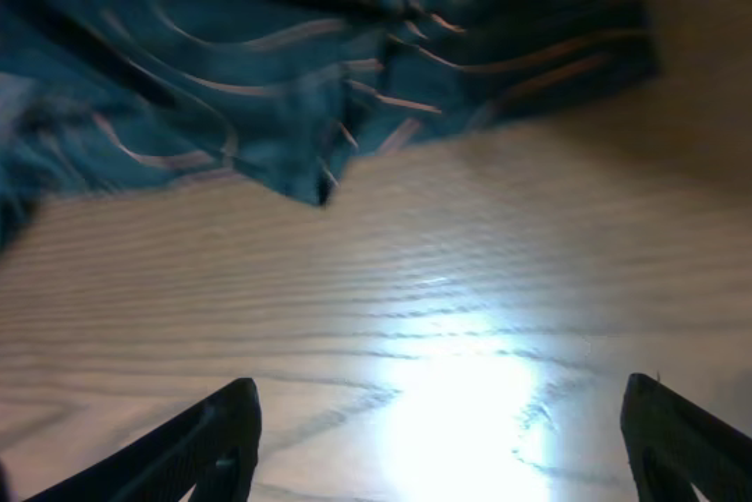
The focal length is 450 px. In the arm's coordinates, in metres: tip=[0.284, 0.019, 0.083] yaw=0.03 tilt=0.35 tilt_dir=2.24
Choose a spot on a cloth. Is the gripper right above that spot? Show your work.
Cloth: pixel (177, 91)
Going straight down, the gripper lands at: (487, 298)
Offset right in the image: about -0.140 m
Offset up in the image: about 0.087 m
Image right, in the arm's axes = (cos(yaw), sin(yaw)) = (cos(0.03), sin(0.03)) = (1.000, 0.030)
Image up, in the arm's axes = (-sin(yaw), cos(yaw)) = (-0.030, 1.000)
Move = offset right * image right + offset up * image up = -0.140 * (1.000, 0.030) + 0.087 * (-0.030, 1.000) = (-0.143, 0.083) m
Goal = tip + move = (0.284, 0.019) + (-0.143, 0.083) = (0.141, 0.102) m
Length of the move = sqrt((-0.143)^2 + 0.083^2) = 0.165 m
Lined up (within 0.02 m)? 0.165 >= 0.02, so no
